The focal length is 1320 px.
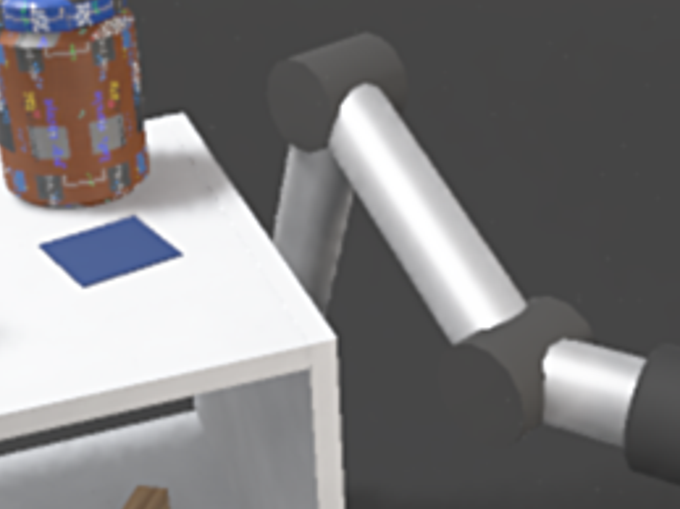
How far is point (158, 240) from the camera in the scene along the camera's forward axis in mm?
634

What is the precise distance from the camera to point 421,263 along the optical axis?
2.361 feet

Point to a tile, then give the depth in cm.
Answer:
(108,250), 62.6 cm

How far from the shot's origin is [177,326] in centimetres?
56.7

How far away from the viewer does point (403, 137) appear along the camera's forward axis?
2.512 ft

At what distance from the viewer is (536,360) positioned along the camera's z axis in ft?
2.169

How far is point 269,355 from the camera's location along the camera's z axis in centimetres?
54.6

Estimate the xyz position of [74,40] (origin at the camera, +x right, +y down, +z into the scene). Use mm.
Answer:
(-123, -100, 628)

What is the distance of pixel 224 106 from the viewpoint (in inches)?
75.71

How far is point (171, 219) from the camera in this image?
658 mm
